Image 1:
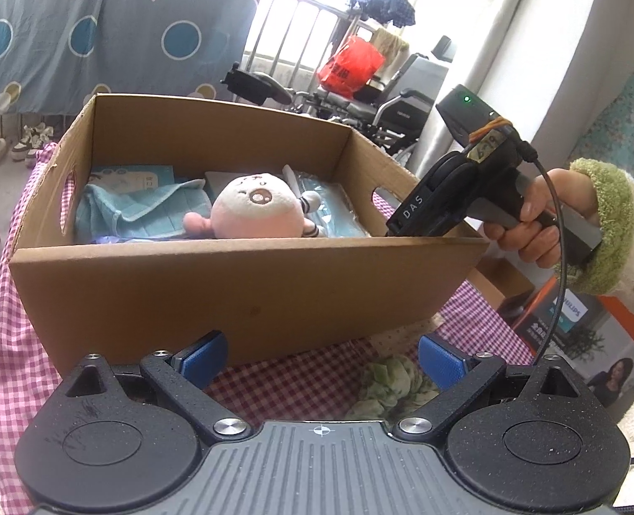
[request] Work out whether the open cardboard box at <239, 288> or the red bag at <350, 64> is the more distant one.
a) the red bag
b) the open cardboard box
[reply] a
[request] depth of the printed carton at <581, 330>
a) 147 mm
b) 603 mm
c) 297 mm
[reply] b
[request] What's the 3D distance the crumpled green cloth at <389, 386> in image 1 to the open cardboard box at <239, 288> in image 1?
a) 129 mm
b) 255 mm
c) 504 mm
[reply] a
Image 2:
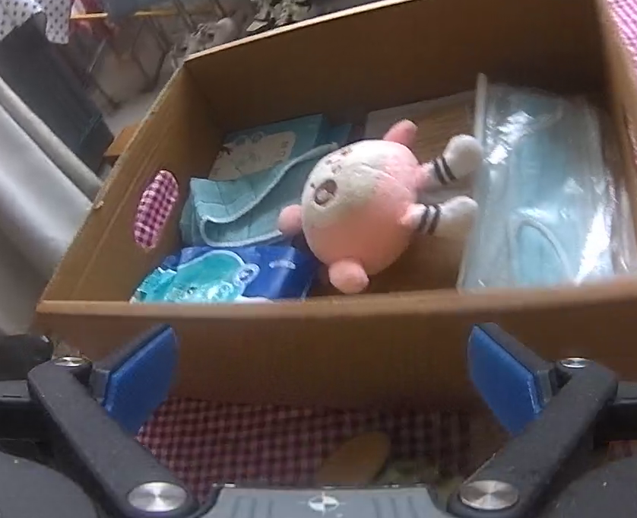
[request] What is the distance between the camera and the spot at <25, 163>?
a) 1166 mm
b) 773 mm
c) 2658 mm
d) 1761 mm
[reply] a
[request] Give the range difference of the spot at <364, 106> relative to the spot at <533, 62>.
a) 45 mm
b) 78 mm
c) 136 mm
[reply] b
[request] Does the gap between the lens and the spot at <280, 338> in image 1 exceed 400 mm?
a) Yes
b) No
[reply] b
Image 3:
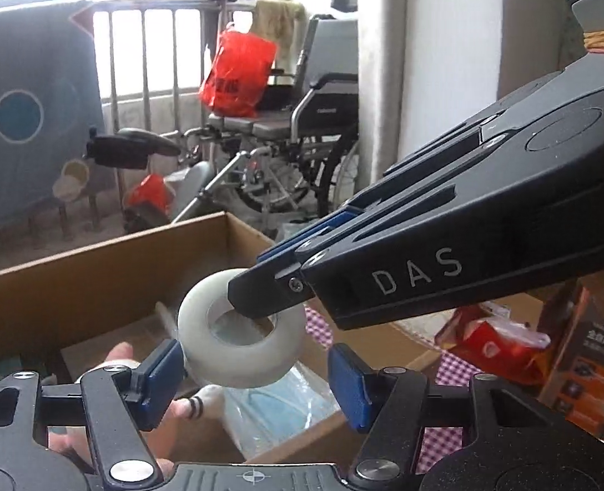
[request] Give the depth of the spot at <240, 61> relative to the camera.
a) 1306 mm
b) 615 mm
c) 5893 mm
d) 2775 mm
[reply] a
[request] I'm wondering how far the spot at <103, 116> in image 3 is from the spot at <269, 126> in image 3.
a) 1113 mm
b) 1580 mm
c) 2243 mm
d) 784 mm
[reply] d
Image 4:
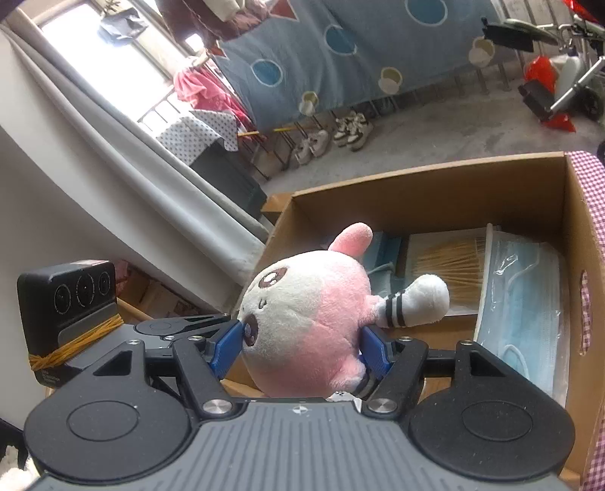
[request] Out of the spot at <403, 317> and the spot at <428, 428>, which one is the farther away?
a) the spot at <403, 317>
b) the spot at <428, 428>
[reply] a
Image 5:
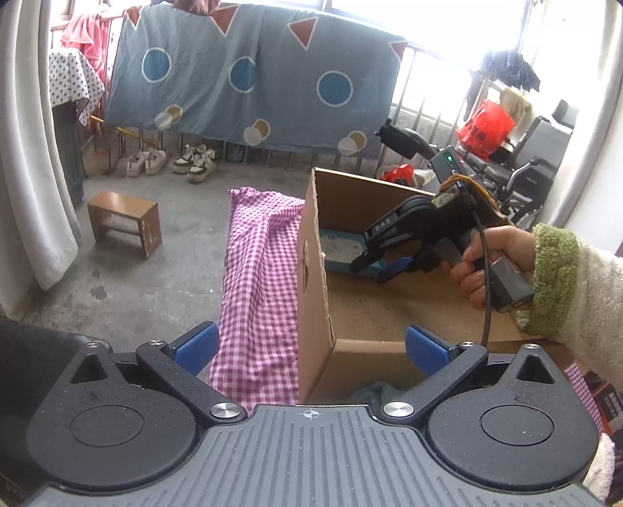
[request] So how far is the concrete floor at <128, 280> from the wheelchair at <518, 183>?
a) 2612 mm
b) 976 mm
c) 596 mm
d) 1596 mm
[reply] d
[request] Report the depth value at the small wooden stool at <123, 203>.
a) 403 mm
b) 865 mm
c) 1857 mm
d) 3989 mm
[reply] b
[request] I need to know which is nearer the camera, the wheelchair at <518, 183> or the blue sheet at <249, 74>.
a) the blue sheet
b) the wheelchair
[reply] b
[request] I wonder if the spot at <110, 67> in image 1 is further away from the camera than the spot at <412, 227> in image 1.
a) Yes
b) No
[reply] a
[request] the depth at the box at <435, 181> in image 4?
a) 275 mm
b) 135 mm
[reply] a
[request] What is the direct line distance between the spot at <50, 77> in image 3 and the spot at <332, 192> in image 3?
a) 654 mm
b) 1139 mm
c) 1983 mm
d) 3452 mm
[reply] b
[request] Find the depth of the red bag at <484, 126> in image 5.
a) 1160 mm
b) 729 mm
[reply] a
